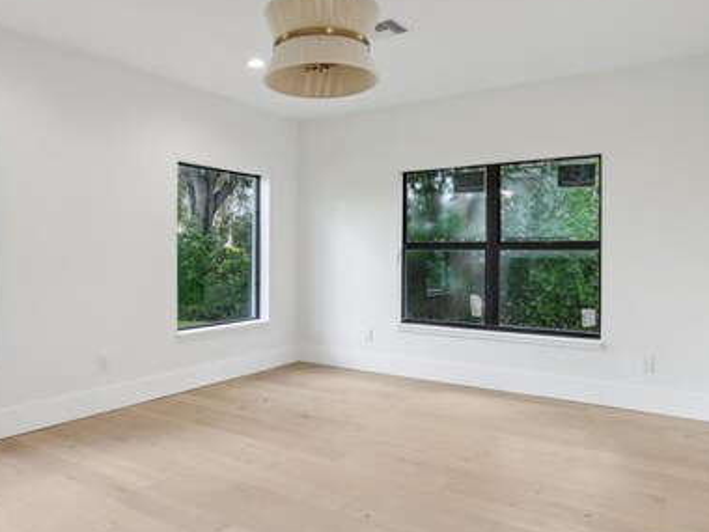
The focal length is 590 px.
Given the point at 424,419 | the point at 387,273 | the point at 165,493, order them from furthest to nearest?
the point at 387,273, the point at 424,419, the point at 165,493

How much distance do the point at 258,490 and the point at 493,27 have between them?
305 cm

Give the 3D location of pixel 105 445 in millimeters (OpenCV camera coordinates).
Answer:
(-1529, 1098, 3471)

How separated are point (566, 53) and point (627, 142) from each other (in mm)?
906

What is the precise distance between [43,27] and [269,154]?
262 centimetres

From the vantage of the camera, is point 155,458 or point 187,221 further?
point 187,221

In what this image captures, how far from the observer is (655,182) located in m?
4.63

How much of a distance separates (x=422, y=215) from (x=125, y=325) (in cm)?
290

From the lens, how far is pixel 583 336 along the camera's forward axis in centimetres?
497

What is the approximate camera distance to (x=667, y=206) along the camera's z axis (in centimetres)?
459

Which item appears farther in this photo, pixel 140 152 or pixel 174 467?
pixel 140 152

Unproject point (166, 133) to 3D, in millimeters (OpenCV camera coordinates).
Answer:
(-1547, -1092, 4662)

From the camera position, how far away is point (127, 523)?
2516mm

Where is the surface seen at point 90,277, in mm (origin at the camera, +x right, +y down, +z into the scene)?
(-1910, 82, 4054)

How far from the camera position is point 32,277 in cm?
367

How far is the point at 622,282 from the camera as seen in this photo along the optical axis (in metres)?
4.76

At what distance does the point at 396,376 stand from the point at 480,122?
243 centimetres

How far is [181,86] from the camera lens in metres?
4.78

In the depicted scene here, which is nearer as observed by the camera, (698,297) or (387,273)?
(698,297)

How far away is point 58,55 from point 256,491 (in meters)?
3.13

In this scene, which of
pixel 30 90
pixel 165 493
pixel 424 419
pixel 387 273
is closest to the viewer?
pixel 165 493

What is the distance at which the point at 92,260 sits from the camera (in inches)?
160

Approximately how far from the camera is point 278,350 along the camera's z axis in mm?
6020
